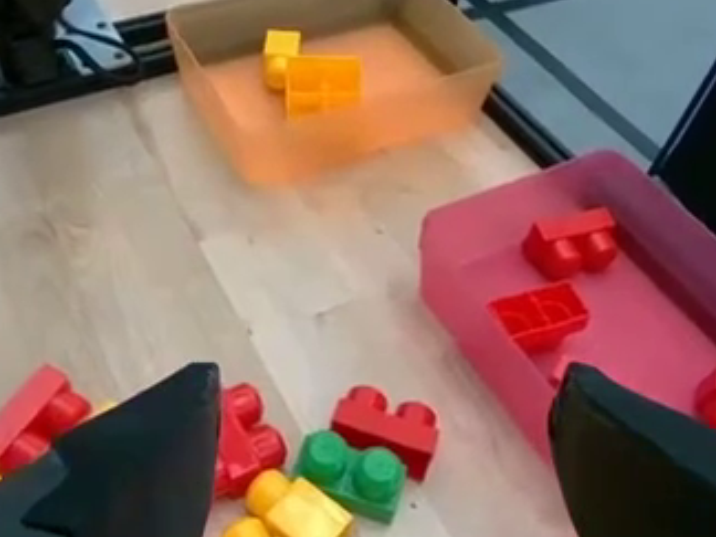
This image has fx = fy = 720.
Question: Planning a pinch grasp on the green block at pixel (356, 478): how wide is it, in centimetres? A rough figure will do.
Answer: 3

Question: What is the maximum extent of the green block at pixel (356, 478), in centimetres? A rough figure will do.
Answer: 6

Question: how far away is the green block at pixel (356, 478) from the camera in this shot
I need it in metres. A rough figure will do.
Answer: 0.41

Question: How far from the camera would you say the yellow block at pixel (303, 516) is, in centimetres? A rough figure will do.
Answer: 39

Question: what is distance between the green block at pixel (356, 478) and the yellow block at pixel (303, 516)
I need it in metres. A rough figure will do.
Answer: 0.04

